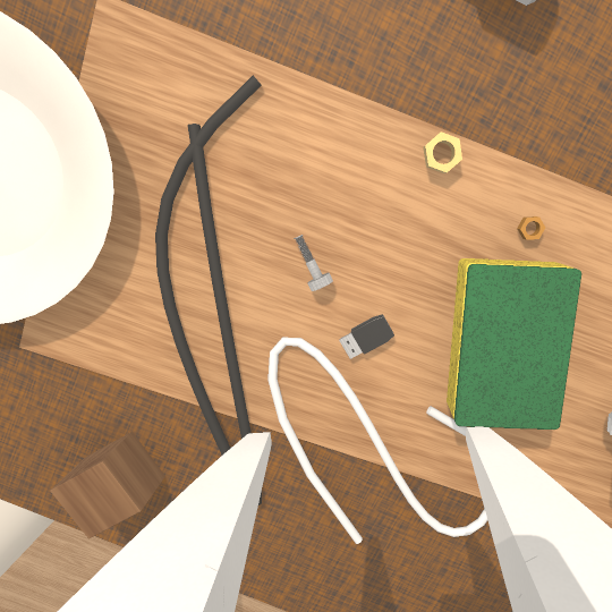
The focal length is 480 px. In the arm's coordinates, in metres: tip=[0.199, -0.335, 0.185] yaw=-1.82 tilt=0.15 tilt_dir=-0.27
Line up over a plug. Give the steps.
Plug: at (367, 336)
Going straight down, the gripper lands at: (364, 306)
Error right in the picture: about 0.001 m
Error up in the picture: about -0.017 m
Picture right, in the arm's axes = (cos(yaw), sin(yaw)) = (cos(-1.82), sin(-1.82)) = (-0.247, -0.969)
Picture up, in the arm's axes = (-sin(yaw), cos(yaw)) = (0.969, -0.247)
Move = error right * picture right + error up * picture up = 0.001 * (-0.247, -0.969) + (-0.017) * (0.969, -0.247) = (-0.017, 0.003) m
Goal = tip + move = (0.199, -0.335) + (-0.017, 0.003) = (0.182, -0.332) m
Length of the move = sqrt((-0.017)^2 + 0.003^2) = 0.017 m
Lined up before the move (within 0.02 m)? 0.017 < 0.02, so yes
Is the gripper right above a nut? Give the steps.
Nut: at (453, 147)
Going straight down, the gripper lands at: (364, 306)
Error right in the picture: about 0.052 m
Error up in the picture: about 0.092 m
Picture right, in the arm's axes = (cos(yaw), sin(yaw)) = (cos(-1.82), sin(-1.82)) = (-0.247, -0.969)
Picture up, in the arm's axes = (-sin(yaw), cos(yaw)) = (0.969, -0.247)
Move = error right * picture right + error up * picture up = 0.052 * (-0.247, -0.969) + 0.092 * (0.969, -0.247) = (0.076, -0.073) m
Goal = tip + move = (0.199, -0.335) + (0.076, -0.073) = (0.275, -0.408) m
Length of the move = sqrt(0.076^2 + (-0.073)^2) = 0.105 m
Lined up (within 0.02 m)? 0.105 >= 0.02, so no
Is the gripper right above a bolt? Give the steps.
Bolt: at (313, 266)
Going straight down, the gripper lands at: (364, 306)
Error right in the picture: about -0.029 m
Error up in the picture: about 0.027 m
Picture right, in the arm's axes = (cos(yaw), sin(yaw)) = (cos(-1.82), sin(-1.82)) = (-0.247, -0.969)
Picture up, in the arm's axes = (-sin(yaw), cos(yaw)) = (0.969, -0.247)
Move = error right * picture right + error up * picture up = -0.029 * (-0.247, -0.969) + 0.027 * (0.969, -0.247) = (0.033, 0.021) m
Goal = tip + move = (0.199, -0.335) + (0.033, 0.021) = (0.232, -0.314) m
Length of the move = sqrt(0.033^2 + 0.021^2) = 0.039 m
Lined up (within 0.02 m)? 0.039 >= 0.02, so no
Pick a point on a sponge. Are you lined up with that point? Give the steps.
Sponge: at (511, 342)
Going straight down, the gripper lands at: (364, 306)
Error right in the picture: about 0.081 m
Error up in the picture: about -0.015 m
Picture right, in the arm's axes = (cos(yaw), sin(yaw)) = (cos(-1.82), sin(-1.82)) = (-0.247, -0.969)
Picture up, in the arm's axes = (-sin(yaw), cos(yaw)) = (0.969, -0.247)
Move = error right * picture right + error up * picture up = 0.081 * (-0.247, -0.969) + (-0.015) * (0.969, -0.247) = (-0.035, -0.075) m
Goal = tip + move = (0.199, -0.335) + (-0.035, -0.075) = (0.164, -0.410) m
Length of the move = sqrt((-0.035)^2 + (-0.075)^2) = 0.083 m
Lined up (within 0.02 m)? 0.083 >= 0.02, so no
